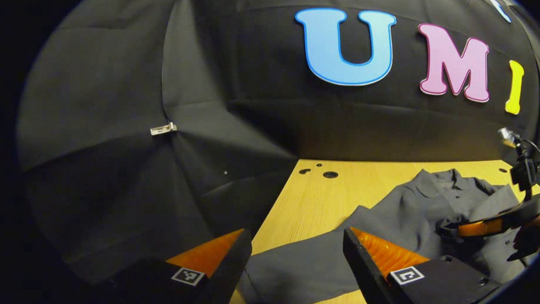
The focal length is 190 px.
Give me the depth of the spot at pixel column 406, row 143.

Roughly 59 centimetres

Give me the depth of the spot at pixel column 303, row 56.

Roughly 54 centimetres

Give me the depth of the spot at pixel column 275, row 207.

Roughly 48 centimetres

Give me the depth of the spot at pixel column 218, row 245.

Roughly 12 centimetres

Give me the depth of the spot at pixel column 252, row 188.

Roughly 79 centimetres

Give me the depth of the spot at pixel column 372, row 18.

Roughly 39 centimetres

